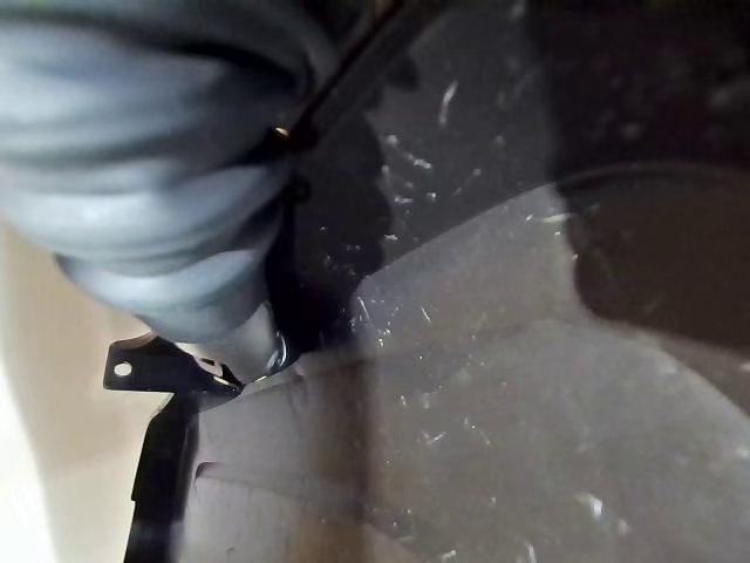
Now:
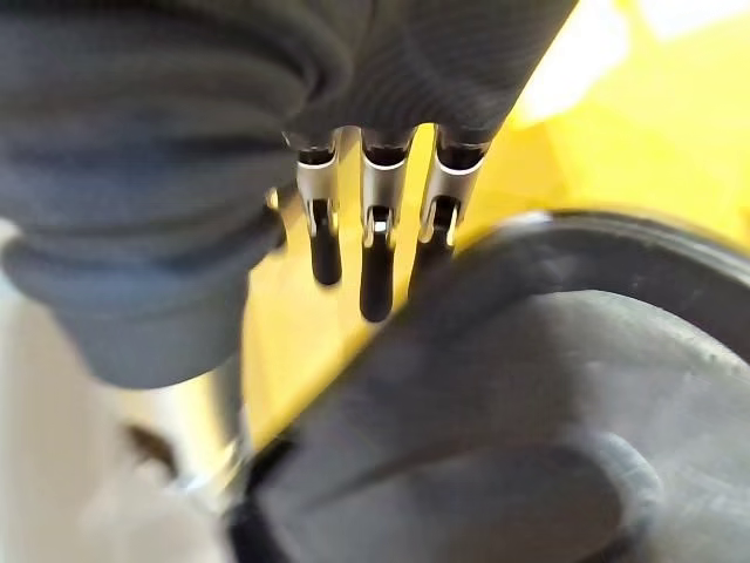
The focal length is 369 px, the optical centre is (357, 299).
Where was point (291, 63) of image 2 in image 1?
on the gripper
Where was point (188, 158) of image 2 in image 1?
on the gripper
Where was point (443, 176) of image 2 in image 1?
moved
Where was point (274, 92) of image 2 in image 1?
on the gripper
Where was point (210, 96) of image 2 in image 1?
on the gripper
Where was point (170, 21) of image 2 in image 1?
on the gripper
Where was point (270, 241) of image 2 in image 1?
on the gripper
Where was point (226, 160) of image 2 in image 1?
on the gripper
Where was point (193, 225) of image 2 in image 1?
on the gripper
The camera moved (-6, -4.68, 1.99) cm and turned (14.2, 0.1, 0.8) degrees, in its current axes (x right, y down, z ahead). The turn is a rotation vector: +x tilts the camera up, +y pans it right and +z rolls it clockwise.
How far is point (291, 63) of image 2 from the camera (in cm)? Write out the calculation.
Same point in image 1: it moves with the camera, so can't triangulate
Estimated depth ≈ 5.1 cm
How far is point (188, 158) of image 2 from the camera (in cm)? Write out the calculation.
Same point in image 1: it moves with the camera, so can't triangulate
Estimated depth ≈ 5.0 cm
